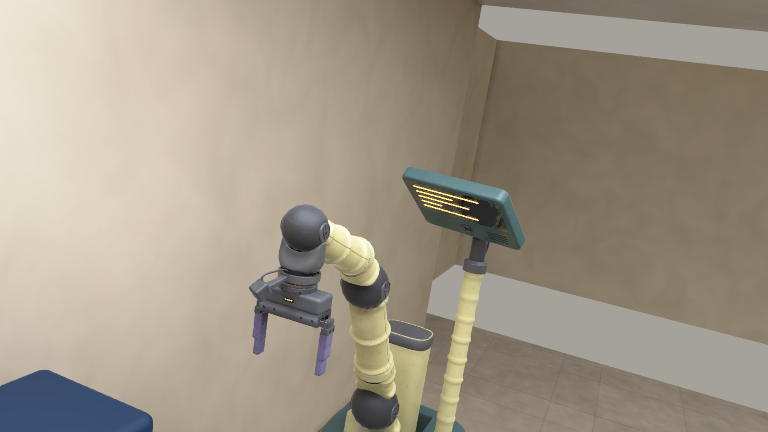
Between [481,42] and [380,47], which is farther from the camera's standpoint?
[481,42]

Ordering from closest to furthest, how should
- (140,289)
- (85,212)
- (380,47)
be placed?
(85,212) → (140,289) → (380,47)

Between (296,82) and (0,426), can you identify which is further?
(296,82)

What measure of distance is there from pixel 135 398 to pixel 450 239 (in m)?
5.329

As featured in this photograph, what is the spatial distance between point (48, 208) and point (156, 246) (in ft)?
1.297

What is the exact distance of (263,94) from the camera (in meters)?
2.090

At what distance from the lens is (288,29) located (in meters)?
2.143

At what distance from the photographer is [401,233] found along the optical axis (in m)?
3.792

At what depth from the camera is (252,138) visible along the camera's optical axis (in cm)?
208.7

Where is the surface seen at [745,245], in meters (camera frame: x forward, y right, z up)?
(6.171, 3.742, -0.305)

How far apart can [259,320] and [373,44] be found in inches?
81.41

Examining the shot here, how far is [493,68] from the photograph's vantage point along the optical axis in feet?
22.750

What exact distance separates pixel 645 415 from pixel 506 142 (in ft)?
11.838

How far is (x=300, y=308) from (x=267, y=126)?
1.324 m

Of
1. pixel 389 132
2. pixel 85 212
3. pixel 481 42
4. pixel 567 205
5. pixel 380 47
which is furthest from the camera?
pixel 567 205

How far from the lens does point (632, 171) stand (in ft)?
21.320

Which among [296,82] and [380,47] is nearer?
[296,82]

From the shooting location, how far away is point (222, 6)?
1797mm

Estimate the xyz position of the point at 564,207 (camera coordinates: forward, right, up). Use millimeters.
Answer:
(6823, 2066, 97)

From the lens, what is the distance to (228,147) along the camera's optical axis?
1974 millimetres

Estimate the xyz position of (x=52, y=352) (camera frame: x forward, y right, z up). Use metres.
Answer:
(1.500, -0.834, -0.344)

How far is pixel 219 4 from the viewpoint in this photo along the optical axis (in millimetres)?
1783

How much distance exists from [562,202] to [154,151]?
19.066 feet
